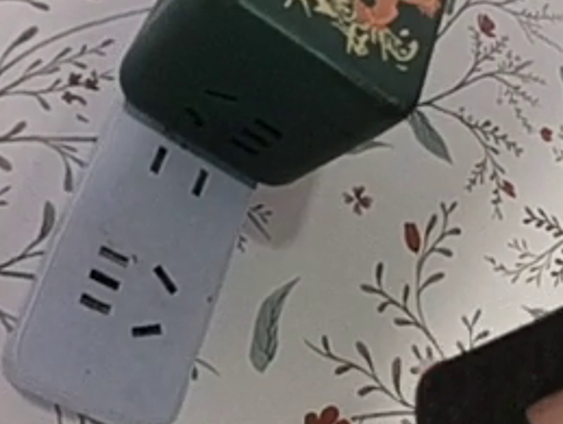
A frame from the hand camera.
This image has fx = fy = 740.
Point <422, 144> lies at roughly 11 inches from the camera.
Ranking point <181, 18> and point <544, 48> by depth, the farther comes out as point <544, 48>.
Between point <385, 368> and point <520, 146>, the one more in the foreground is point <385, 368>.
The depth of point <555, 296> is 12 inches.
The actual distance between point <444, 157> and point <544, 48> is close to 4 inches.
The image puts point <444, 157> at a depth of 11 inches.
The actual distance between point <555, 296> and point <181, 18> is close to 8 inches.
